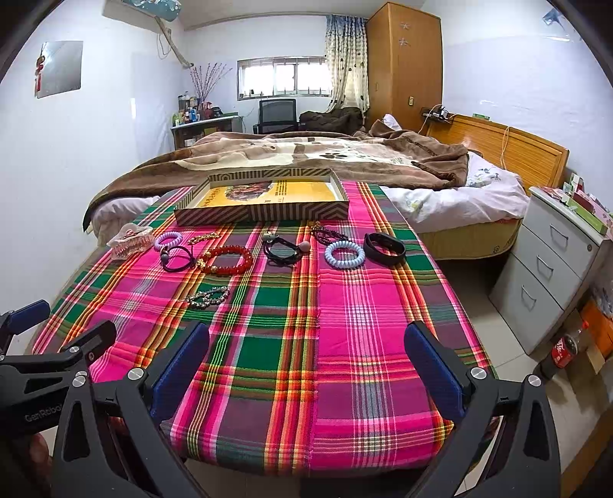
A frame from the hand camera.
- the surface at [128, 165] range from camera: 56.2 inches
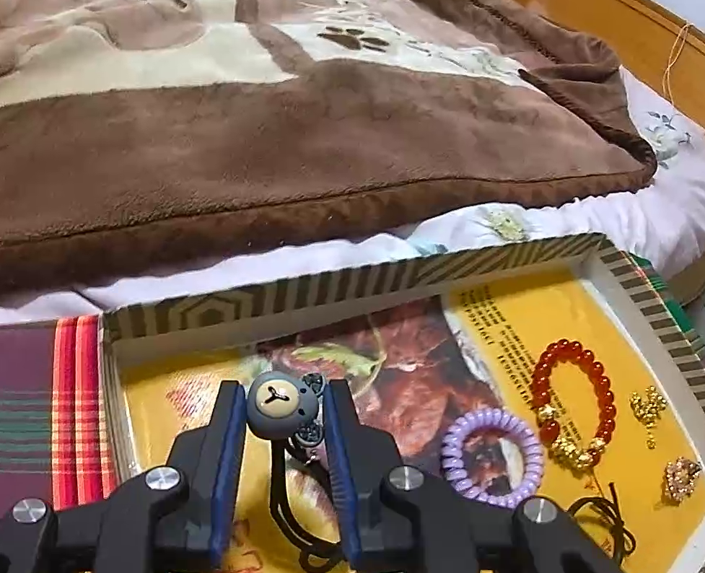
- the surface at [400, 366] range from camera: 8.3 inches
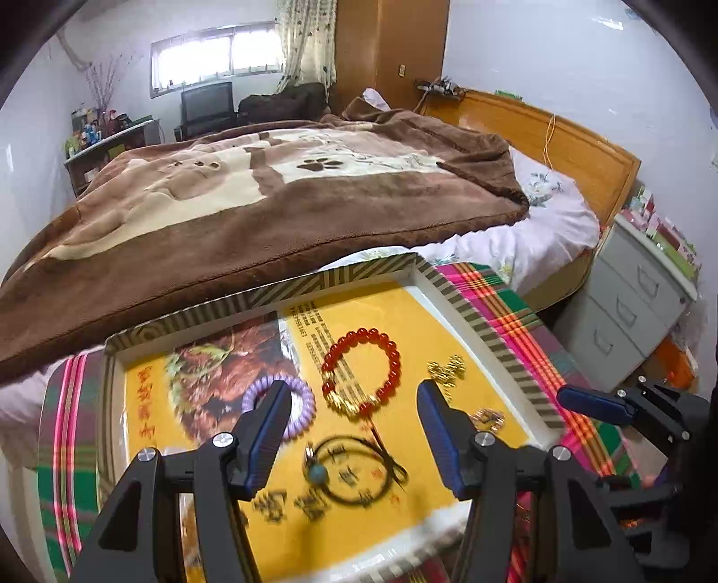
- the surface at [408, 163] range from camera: 32.7 inches
